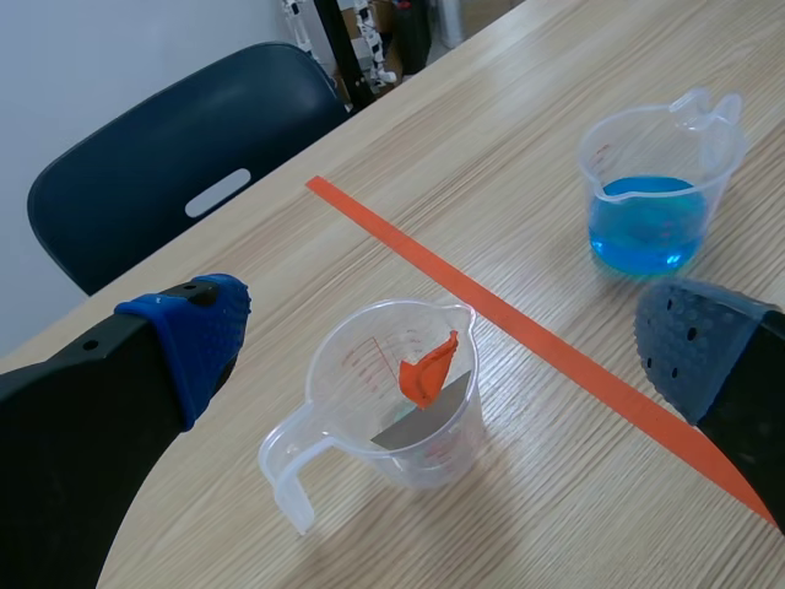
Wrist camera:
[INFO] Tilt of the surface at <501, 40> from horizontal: 0°
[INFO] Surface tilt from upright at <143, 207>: 11°
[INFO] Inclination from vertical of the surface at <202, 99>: 34°
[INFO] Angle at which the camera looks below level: 47°
